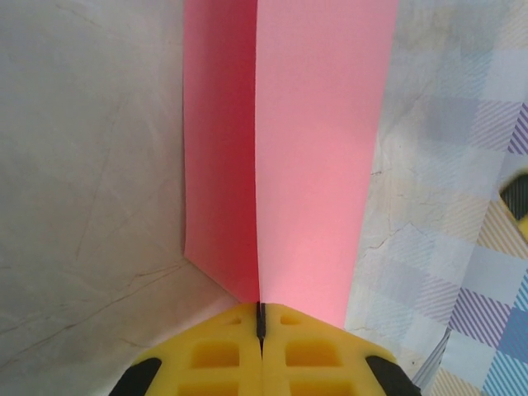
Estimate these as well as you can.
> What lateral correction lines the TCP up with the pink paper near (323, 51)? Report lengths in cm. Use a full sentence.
The off-center distance of the pink paper near (323, 51) from the gripper centerline is 2.0 centimetres right.
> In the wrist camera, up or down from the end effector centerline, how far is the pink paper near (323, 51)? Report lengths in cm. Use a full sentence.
Seen from the wrist camera, the pink paper near (323, 51) sits off the gripper axis vertically, at 6.9 centimetres up.
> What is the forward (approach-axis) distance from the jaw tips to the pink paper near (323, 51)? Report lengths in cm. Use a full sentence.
The fingertips would come level with the pink paper near (323, 51) after a forward move of 4.8 centimetres.
